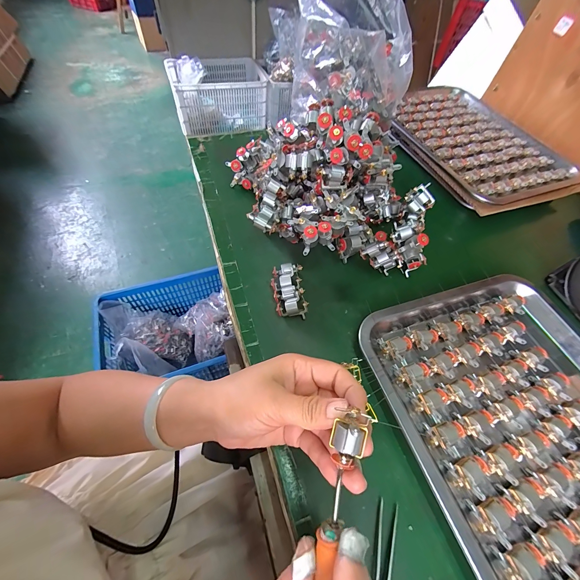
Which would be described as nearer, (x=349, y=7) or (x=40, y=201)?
(x=349, y=7)

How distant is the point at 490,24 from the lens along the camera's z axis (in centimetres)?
68.4

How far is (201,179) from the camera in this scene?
42.1cm

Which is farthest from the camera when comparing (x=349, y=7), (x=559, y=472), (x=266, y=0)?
(x=266, y=0)

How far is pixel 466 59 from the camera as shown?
0.74 meters

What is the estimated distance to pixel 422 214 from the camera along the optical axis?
0.38m

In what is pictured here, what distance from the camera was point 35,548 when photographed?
0.549ft

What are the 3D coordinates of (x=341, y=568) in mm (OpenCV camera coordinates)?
(25, 138, 134)

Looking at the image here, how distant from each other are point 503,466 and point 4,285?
164.2 centimetres

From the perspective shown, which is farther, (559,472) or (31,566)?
(559,472)

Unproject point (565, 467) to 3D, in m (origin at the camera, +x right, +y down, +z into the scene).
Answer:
(0.243, 0.156, 0.240)

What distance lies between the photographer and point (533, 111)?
0.55 m

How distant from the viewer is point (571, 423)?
0.26 metres

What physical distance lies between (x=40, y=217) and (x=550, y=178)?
189.8 cm

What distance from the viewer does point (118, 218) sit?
1.39m

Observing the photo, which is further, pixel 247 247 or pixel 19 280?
pixel 19 280

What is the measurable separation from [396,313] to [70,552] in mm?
326

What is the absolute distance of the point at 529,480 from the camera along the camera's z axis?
233mm

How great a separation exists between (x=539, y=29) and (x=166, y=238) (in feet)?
4.51

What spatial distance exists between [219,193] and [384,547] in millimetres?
432

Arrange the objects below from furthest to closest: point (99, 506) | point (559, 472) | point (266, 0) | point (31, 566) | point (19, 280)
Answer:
point (266, 0) > point (19, 280) > point (99, 506) > point (559, 472) > point (31, 566)

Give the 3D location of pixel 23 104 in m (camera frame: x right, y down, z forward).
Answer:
(-1.794, -1.248, 1.829)

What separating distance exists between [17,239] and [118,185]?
0.52 m
